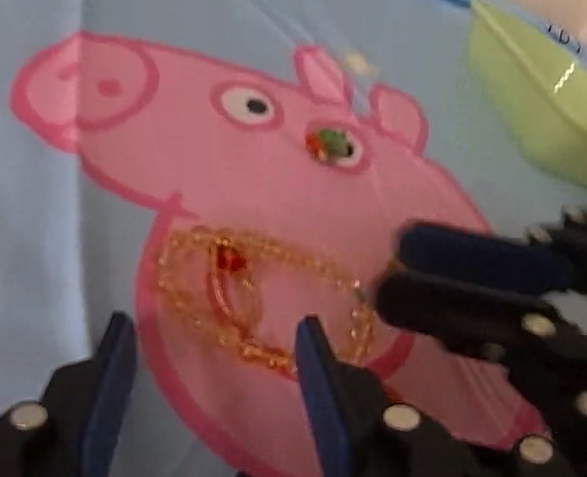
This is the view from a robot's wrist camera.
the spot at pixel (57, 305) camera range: 4.6 inches.
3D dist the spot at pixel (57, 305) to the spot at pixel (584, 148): 12.3 inches.
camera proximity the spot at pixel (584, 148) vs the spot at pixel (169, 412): The spot at pixel (169, 412).
